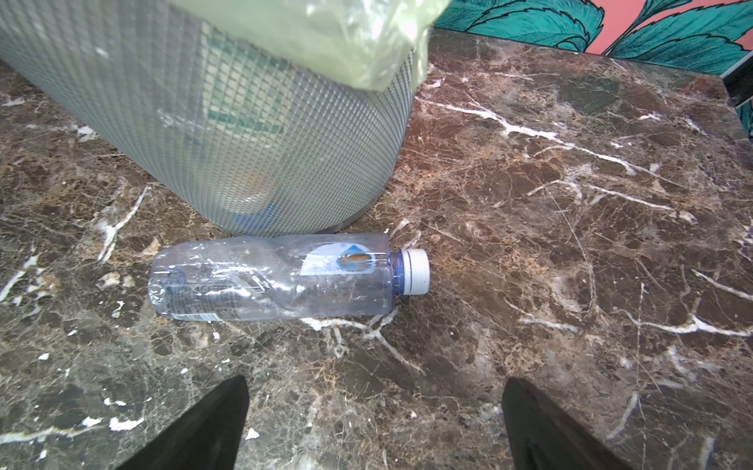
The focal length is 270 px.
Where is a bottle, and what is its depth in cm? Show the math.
Position in the image: (291, 276)
Opposite edges: (149, 281), (429, 273)
Size in the image = sqrt((429 - 149)**2 + (281 - 273)**2) = 280 px
Real size ~ 17.9 cm
Depth = focal length * real size / size in the image = 270 * 17.9 / 280 = 17.3 cm
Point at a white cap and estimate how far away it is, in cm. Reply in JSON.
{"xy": [414, 255], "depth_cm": 18.6}
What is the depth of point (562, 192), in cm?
26.5
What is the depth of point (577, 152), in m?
0.28
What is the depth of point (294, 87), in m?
0.11
